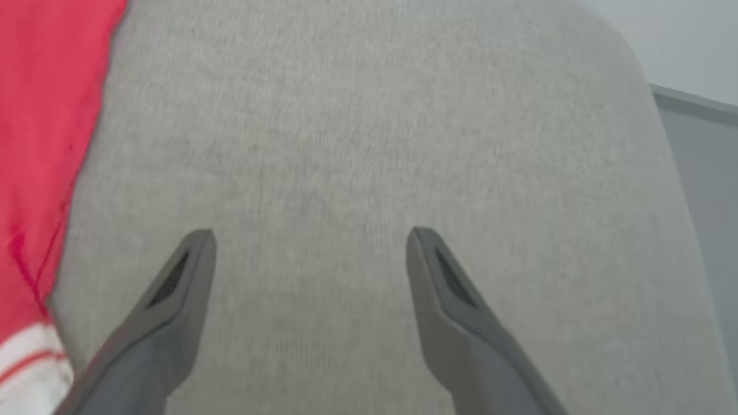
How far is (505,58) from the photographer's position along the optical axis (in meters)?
0.31

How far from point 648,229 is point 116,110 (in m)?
0.30

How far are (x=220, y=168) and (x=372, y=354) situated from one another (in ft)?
0.34

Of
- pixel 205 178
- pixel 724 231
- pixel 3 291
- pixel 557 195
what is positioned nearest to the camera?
pixel 3 291

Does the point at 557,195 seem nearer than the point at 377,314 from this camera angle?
No

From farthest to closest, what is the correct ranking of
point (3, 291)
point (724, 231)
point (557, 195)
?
1. point (724, 231)
2. point (557, 195)
3. point (3, 291)

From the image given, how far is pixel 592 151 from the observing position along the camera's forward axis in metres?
0.30

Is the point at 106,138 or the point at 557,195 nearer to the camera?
the point at 106,138

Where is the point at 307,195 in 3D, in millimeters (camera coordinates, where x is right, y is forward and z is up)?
(-29, 218, 5)

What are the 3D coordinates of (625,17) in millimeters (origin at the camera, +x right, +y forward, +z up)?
(350, 668, 260)

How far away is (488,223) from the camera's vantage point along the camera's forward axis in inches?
9.89

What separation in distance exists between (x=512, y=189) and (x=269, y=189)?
13.3cm

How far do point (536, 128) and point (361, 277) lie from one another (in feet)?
0.49

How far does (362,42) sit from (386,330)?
0.16 m

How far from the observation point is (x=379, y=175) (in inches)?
9.29

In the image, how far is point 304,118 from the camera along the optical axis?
9.15 inches

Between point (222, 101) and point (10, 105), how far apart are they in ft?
0.31

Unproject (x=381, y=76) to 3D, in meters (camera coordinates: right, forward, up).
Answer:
(0.007, 0.261, 0.073)

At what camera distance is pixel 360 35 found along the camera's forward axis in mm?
269

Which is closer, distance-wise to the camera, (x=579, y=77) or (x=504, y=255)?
(x=504, y=255)

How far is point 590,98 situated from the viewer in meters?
0.32

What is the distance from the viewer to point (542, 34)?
0.33 m

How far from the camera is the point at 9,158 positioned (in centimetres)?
17.5
